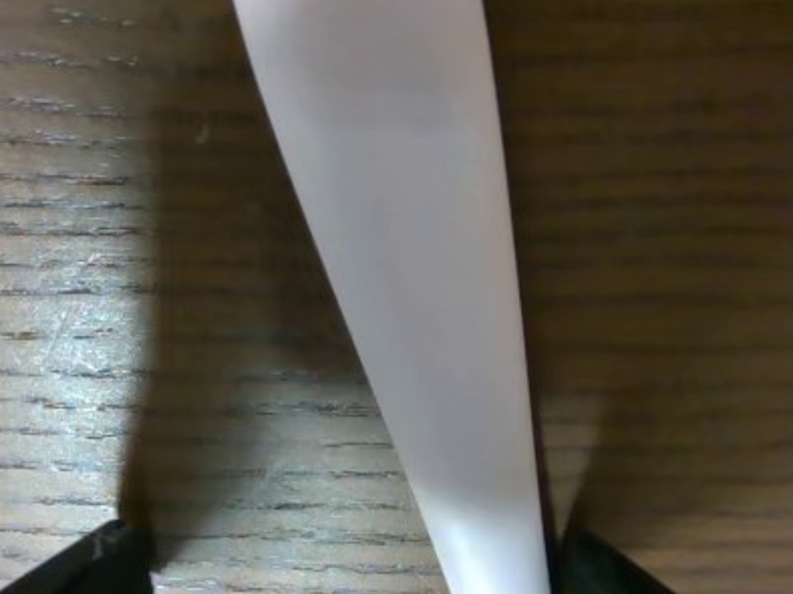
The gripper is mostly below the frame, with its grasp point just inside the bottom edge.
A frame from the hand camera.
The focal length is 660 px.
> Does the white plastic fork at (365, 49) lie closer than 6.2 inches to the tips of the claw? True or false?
True
